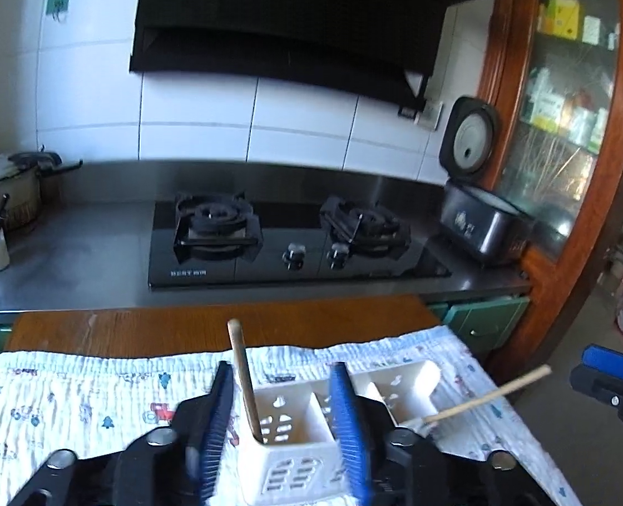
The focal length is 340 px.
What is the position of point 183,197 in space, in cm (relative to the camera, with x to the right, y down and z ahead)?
(-32.6, -14.7, 83.4)

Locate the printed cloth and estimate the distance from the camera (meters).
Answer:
(73,416), 0.307 meters

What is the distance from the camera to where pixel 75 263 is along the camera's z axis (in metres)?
0.594

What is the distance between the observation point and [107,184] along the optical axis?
2.813 feet

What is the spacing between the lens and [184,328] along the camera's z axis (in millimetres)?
495

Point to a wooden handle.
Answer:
(247,376)

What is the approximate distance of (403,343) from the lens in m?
0.560

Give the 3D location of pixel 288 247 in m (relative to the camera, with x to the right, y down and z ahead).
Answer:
(-0.051, -0.012, 0.762)

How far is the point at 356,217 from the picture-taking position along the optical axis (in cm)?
96.1

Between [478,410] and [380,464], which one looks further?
[478,410]

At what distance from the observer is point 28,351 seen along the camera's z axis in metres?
0.363

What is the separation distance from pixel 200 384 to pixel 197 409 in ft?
1.181

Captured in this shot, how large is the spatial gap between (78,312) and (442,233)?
106.0 centimetres

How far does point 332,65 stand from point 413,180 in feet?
1.778

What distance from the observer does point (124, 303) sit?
1.734ft

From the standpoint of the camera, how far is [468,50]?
104.8 centimetres

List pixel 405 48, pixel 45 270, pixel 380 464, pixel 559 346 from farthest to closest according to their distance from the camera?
pixel 559 346 → pixel 405 48 → pixel 45 270 → pixel 380 464

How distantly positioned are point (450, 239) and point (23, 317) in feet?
3.824

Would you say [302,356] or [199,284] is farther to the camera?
[199,284]
